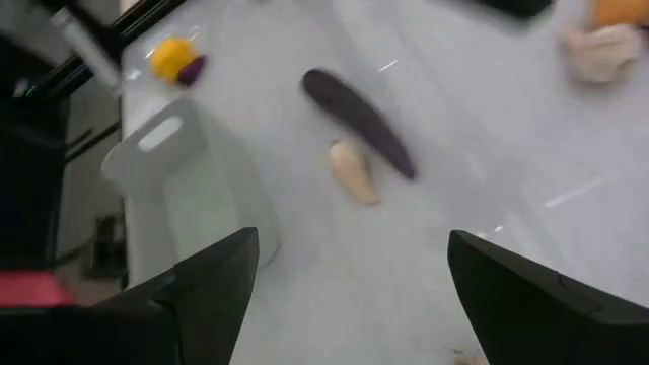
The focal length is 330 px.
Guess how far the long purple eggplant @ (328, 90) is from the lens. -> 13.2 inches
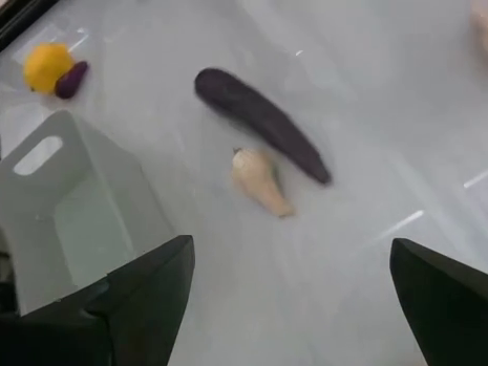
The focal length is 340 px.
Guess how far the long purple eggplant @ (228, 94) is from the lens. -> 12.1 inches
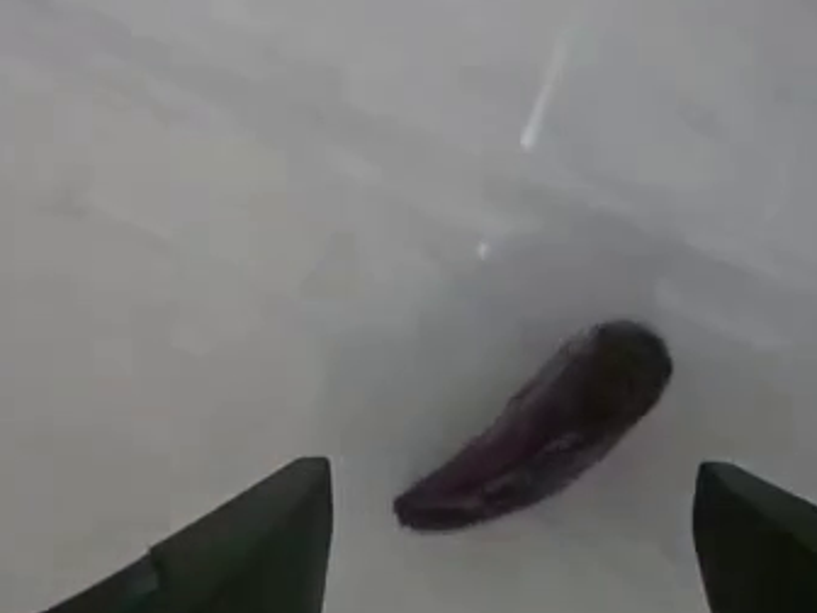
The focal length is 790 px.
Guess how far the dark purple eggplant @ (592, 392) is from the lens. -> 5.4 inches
